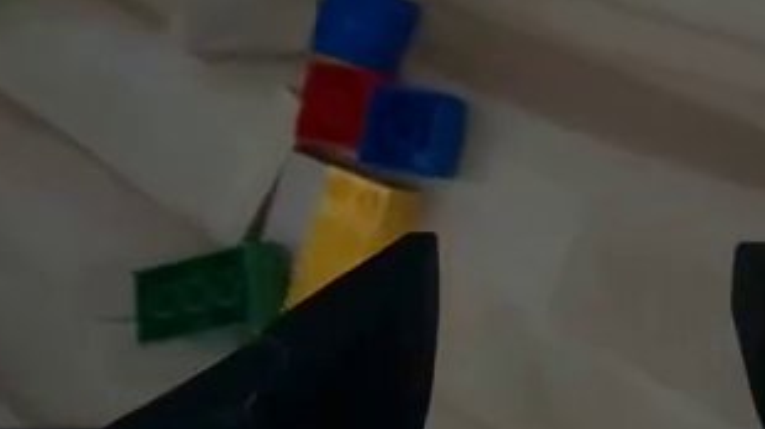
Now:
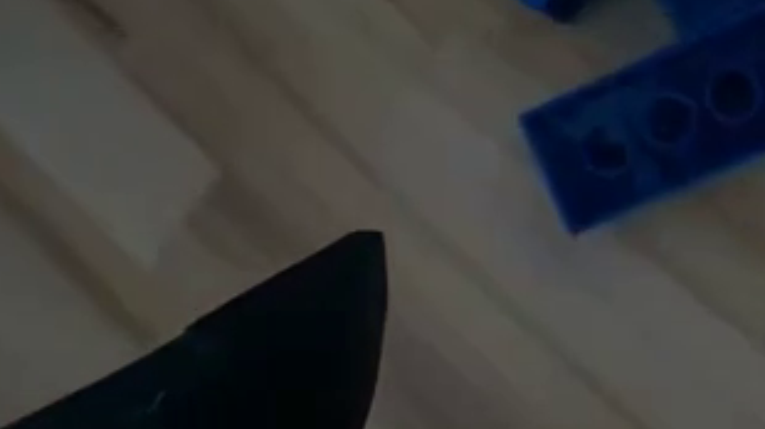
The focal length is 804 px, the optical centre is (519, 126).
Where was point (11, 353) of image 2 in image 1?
[82, 63]
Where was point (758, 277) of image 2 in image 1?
out of view
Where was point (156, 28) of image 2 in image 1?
out of view
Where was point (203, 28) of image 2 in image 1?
out of view
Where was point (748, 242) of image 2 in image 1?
out of view
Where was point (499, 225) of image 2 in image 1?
out of view
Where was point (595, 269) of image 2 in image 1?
out of view
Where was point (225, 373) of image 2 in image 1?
on the gripper
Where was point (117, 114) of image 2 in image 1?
out of view
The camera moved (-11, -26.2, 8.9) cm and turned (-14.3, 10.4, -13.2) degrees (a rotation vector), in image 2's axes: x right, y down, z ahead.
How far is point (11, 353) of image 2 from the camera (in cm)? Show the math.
In image 1: (82, 63)
Lens distortion: small
Corrected for the turn = (82, 63) rotated by (14.3, -10.4, 13.2) degrees = (-115, -311)
Shift in y = -311 − 353 = -664 px
Pixels from centre = -311 − 126 = -437 px
Depth = (focal length × move down − pixels from centre × move ahead) ÷ shift = (804 × (-26.2) − (-437) × 8.9) ÷ (-664) = (-21064.8 − (-3889.3)) ÷ (-664) = -17175.5 ÷ (-664) = 25.9 cm
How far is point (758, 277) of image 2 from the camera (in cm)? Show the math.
In image 1: out of view, so can't triangulate
Depth ≈ 20.1 cm
